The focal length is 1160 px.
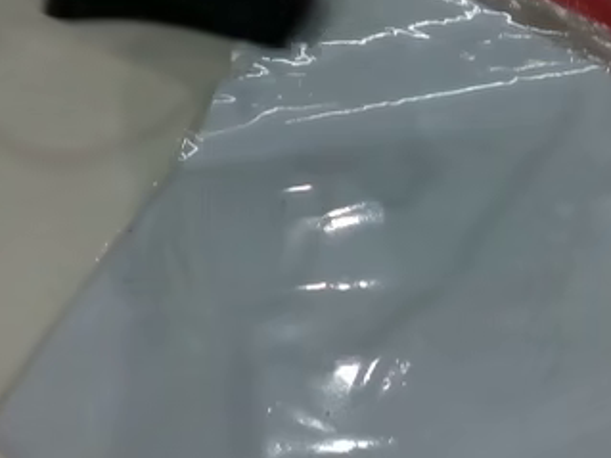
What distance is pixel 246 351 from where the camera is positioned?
1.199 ft

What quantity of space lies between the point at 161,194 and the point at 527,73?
0.431 ft

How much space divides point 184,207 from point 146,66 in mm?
62

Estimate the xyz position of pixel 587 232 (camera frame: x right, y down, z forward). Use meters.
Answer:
(0.080, 0.001, 0.329)

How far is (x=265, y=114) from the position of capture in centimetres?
39.1

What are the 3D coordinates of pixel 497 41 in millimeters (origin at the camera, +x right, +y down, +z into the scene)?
(60, -59, 362)

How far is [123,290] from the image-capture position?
396 mm

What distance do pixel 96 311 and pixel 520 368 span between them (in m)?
0.151

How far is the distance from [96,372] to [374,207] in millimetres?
109

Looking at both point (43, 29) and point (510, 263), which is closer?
point (510, 263)

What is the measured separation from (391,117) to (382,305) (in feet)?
0.203

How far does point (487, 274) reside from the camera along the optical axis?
0.338m

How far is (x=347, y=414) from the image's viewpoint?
0.343 m

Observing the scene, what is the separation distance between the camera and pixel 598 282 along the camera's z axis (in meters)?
0.323

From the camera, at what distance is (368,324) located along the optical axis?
349 millimetres

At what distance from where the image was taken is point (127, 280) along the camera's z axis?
397 mm

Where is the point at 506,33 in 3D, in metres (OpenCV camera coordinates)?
(0.063, -0.061, 0.362)

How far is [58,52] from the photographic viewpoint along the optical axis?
0.448 metres

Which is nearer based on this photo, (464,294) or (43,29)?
(464,294)

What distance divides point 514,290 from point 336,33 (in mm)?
111
